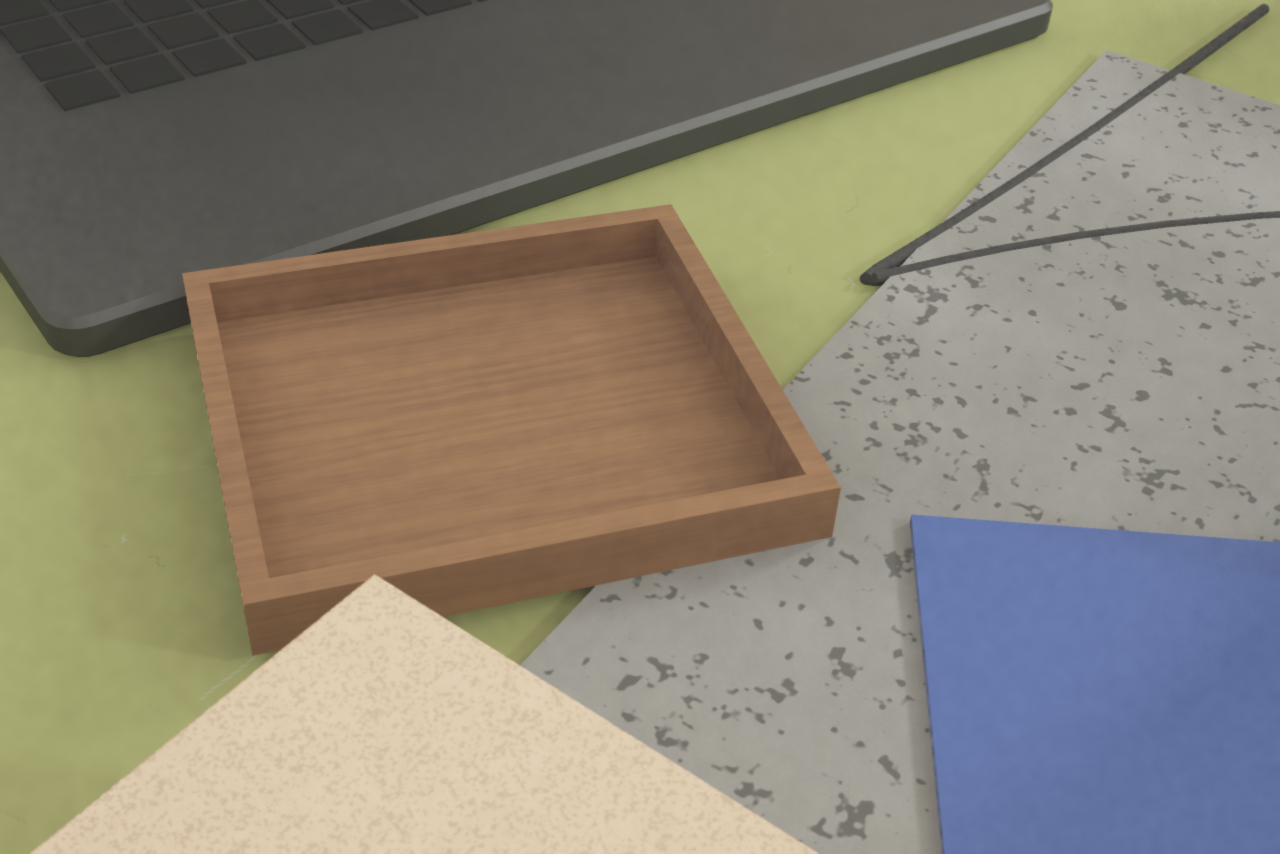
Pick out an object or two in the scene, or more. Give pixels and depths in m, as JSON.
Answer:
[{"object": "tray", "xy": [492, 419], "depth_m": 0.359}]

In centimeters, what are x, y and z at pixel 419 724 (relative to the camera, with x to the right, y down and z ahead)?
(-3.1, 4.1, 22.0)

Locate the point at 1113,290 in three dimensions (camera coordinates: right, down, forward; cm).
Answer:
(12.3, -3.6, 41.4)

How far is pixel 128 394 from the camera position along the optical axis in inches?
14.52

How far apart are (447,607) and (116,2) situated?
269 mm

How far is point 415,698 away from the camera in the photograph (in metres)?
0.22

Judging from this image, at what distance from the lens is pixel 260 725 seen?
21.9 cm

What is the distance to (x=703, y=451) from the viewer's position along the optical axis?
0.35 m

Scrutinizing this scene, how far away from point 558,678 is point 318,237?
14.8 cm

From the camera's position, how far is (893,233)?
0.43m

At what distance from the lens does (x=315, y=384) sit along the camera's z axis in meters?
0.36

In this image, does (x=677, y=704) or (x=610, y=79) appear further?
(x=610, y=79)

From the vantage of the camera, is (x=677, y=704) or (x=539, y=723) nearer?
(x=539, y=723)

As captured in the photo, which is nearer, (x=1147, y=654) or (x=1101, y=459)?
(x=1147, y=654)

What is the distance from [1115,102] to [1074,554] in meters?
0.21

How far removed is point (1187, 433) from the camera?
0.37 meters

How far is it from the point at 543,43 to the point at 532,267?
0.11 metres

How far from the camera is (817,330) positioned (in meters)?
0.40
